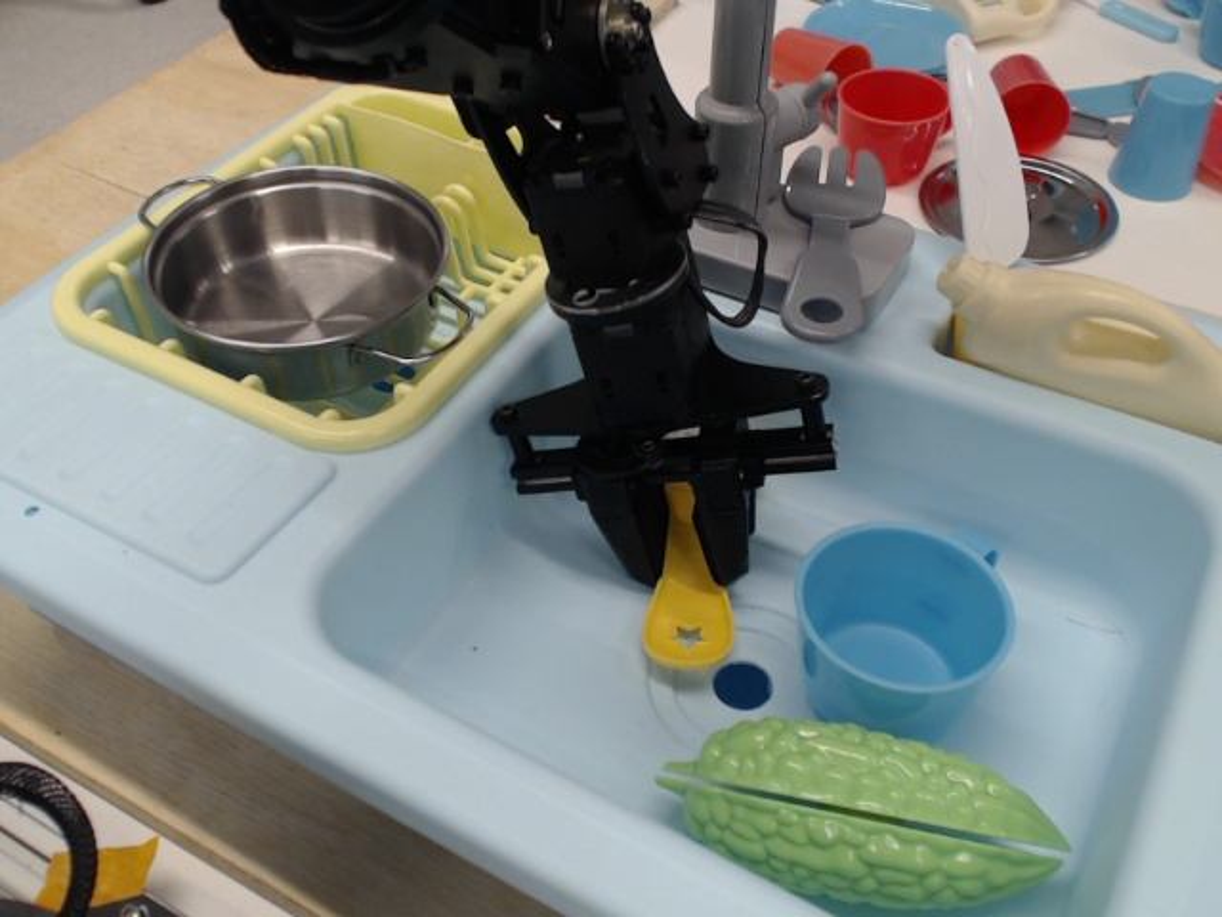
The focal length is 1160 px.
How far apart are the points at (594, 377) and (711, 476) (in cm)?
4.6
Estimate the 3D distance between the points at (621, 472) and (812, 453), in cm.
5.7
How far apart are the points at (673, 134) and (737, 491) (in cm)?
10.5
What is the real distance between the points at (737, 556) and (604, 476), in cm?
5.0
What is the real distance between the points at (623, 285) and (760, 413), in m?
0.06
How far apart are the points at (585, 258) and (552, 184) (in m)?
0.02
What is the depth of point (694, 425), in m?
0.33
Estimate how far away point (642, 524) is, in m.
0.37
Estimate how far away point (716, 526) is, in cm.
35.1
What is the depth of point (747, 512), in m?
0.35
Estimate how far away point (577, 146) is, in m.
0.30
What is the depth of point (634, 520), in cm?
35.9
